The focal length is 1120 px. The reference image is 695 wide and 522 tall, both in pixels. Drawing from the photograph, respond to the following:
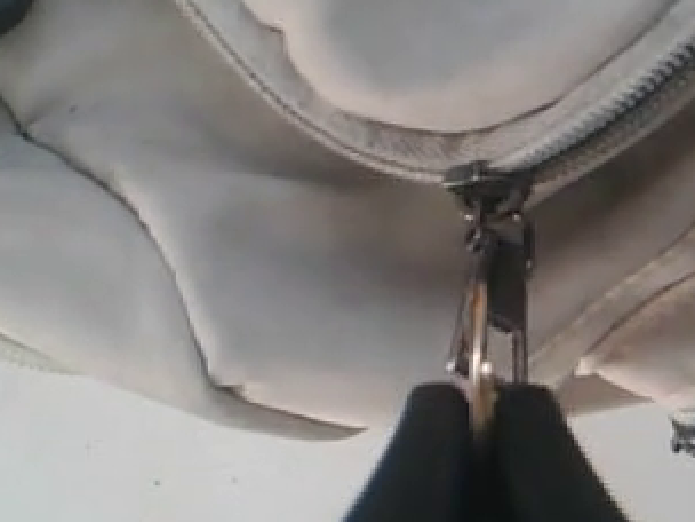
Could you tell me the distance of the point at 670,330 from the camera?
16.4 cm

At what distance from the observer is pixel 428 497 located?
0.093 meters

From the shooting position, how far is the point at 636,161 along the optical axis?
0.534 feet

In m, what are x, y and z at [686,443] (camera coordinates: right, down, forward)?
(0.052, 0.028, 0.170)

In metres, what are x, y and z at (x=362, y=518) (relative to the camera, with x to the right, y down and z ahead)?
(0.001, 0.020, 0.091)

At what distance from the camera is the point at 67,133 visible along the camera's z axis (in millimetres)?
168

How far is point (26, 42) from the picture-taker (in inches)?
6.81

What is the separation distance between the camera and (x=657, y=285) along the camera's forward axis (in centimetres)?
16.5

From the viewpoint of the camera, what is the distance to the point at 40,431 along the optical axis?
13.78 inches

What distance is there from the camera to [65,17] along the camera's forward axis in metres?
0.174

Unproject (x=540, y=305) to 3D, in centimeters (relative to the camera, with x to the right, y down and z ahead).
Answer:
(2.9, 0.7, 16.6)

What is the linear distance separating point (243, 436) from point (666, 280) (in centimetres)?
19.3

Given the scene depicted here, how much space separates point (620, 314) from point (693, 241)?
0.015m

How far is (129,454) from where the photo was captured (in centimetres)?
34.2
